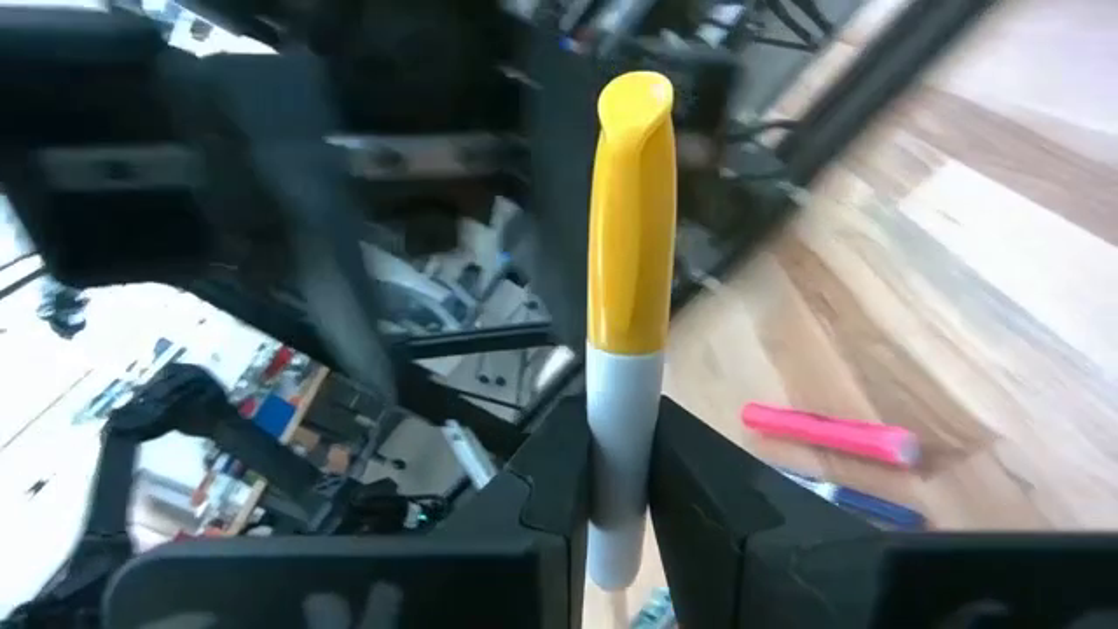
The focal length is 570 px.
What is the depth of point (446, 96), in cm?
15.1
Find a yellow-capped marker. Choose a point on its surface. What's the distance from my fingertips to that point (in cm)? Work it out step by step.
Where the fingertips would meet: at (615, 414), depth ≈ 10.9 cm
Yellow-capped marker: at (634, 159), depth ≈ 7.3 cm
Ahead = object depth − fingertip depth = 7.3 − 10.9 = -3.6 cm
Right of the fingertips ≈ -0.1 cm
Down from the fingertips ≈ -3.9 cm
Total distance = √(ahead² + right² + down²) = √((-3.6)² + (-0.1)² + (-3.9)²) = 5.3 cm
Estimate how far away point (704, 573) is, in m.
0.072
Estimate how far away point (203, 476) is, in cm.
316.4
